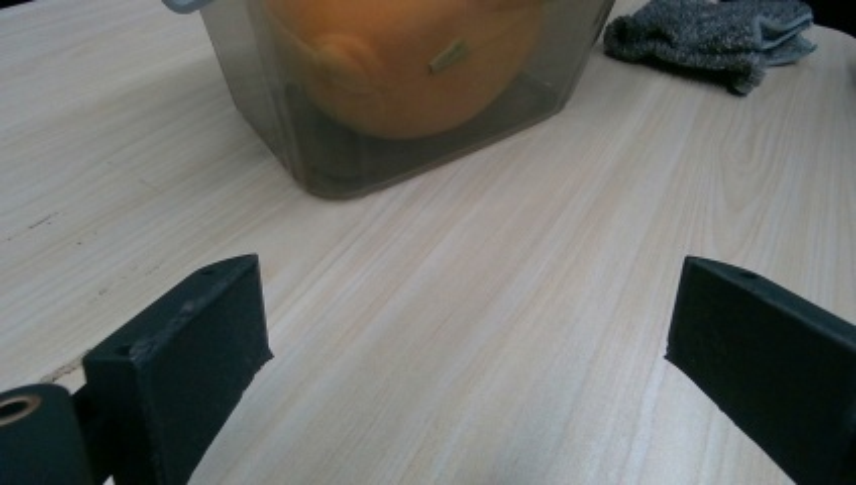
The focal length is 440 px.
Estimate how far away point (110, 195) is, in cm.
22.0
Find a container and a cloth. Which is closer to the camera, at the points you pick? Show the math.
Container: pixel (303, 130), depth ≈ 19.2 cm
Cloth: pixel (705, 35), depth ≈ 32.7 cm
Comparison: 19.2 < 32.7
Answer: container
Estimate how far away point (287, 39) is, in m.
0.158
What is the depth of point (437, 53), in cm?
19.1
